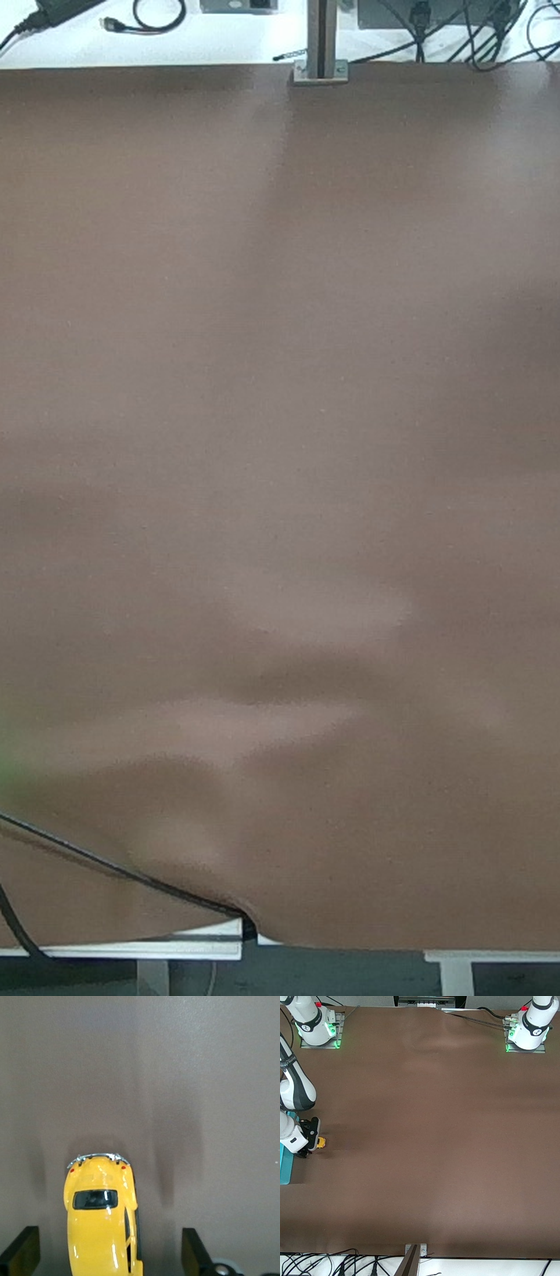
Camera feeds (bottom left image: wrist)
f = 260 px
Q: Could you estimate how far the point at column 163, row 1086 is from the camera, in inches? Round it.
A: The range from the camera to the point at column 163, row 1086 is 7 inches.
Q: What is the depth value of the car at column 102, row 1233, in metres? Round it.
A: Seen from the camera, the car at column 102, row 1233 lies at a depth of 0.14 metres.
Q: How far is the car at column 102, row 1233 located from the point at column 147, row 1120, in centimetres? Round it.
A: The car at column 102, row 1233 and the point at column 147, row 1120 sit about 8 centimetres from each other.
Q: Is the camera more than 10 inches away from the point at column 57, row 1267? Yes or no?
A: No.
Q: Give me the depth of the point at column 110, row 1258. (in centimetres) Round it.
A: The point at column 110, row 1258 is at a depth of 15 centimetres.
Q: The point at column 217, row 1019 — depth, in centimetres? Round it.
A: The depth of the point at column 217, row 1019 is 17 centimetres.
